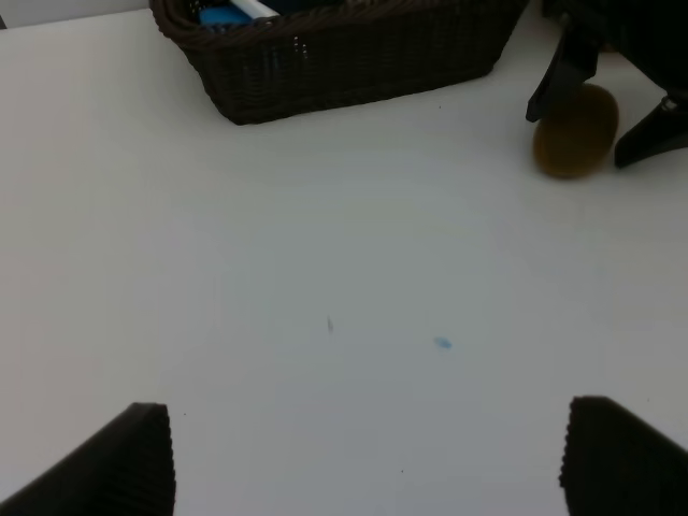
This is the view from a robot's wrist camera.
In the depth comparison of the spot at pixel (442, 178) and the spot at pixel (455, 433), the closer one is the spot at pixel (455, 433).
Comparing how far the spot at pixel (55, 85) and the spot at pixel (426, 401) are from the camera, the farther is the spot at pixel (55, 85).
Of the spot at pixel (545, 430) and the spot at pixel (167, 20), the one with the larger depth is the spot at pixel (167, 20).
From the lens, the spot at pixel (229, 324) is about 41.1 centimeters away.
